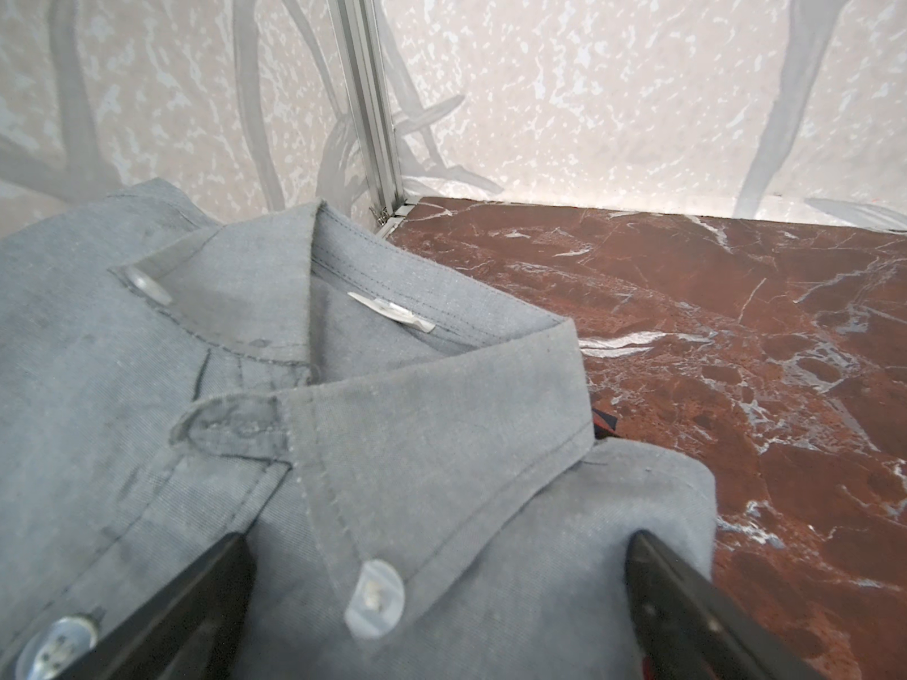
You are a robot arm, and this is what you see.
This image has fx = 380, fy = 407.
[request] How much does the wrist need to advance for the fingertips to be even with the gray shirt near [157, 388], in cm?
[reply] 3.1
[request] Distance, please: fingertips to the button near [388, 598]. I need it in cm.
[reply] 1.9
[request] Compute the x-y correction (gripper frame, no approach) needed to point the gripper at the gray shirt near [157, 388]. I need it in cm.
[reply] left by 8.0 and up by 2.7
